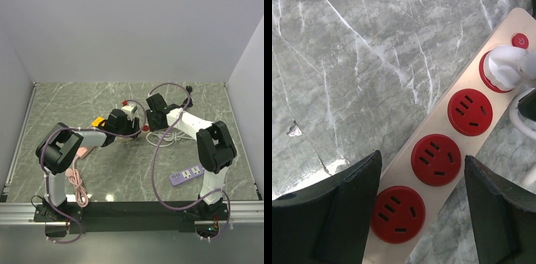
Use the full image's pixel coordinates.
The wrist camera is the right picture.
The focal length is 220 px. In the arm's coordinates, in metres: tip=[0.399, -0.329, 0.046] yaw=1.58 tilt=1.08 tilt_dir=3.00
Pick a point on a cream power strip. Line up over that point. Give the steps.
Cream power strip: at (487, 82)
Spot straight below the gripper: (422, 158)
Offset right in the image ≈ 0.051 m
Offset up in the image ≈ 0.061 m
Image right, in the arm's axes = (cos(yaw), sin(yaw)) = (cos(1.58), sin(1.58)) = (-0.009, 1.000)
Image up, in the arm's axes = (-sin(yaw), cos(yaw)) = (-1.000, -0.009)
Move = offset right × image right + offset up × image up = 0.051 × (-0.009, 1.000) + 0.061 × (-1.000, -0.009) = (-0.061, 0.050) m
Goal = tip + move = (0.399, -0.329) + (-0.061, 0.050) = (0.338, -0.279) m
Length of the move = √((-0.061)² + 0.050²) = 0.079 m
Lined up to begin with (within 0.02 m)? 0.079 ≥ 0.02, so no
